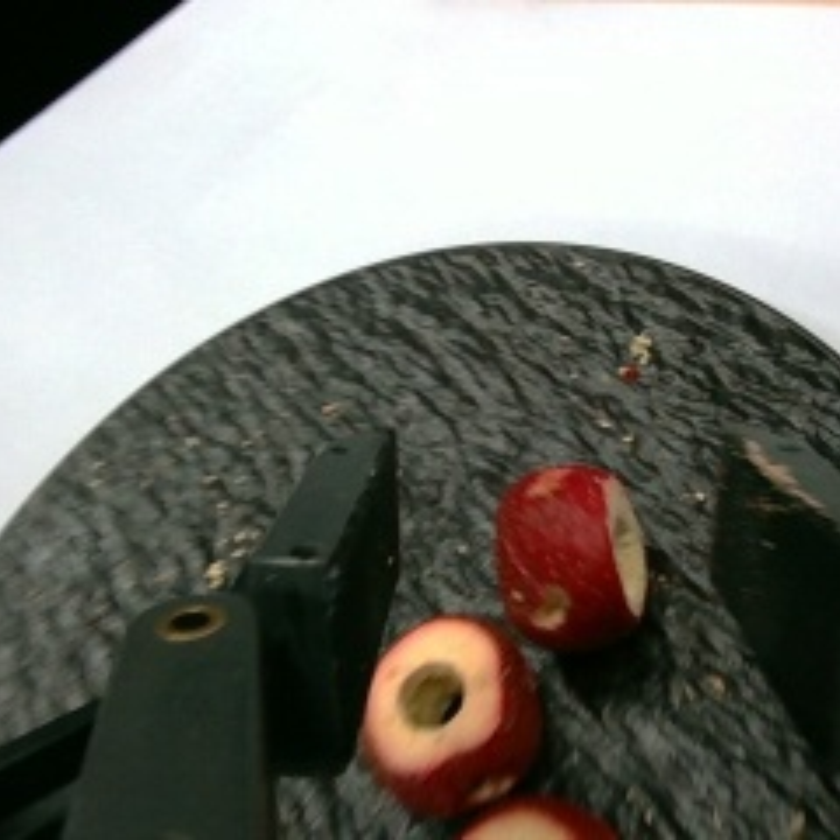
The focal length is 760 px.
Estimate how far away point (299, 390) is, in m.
0.192
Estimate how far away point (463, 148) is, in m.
0.268
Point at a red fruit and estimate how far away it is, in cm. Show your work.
Position in the image: (449, 733)
Endpoints: (368, 756), (531, 674)
Apparent size = √((531 − 368)² + (756 − 674)²) = 182 px
True size ≈ 2.9 cm
Depth = focal length × true size ÷ apparent size = 760 × 2.9 ÷ 182 = 12.1 cm
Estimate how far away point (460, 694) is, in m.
0.122
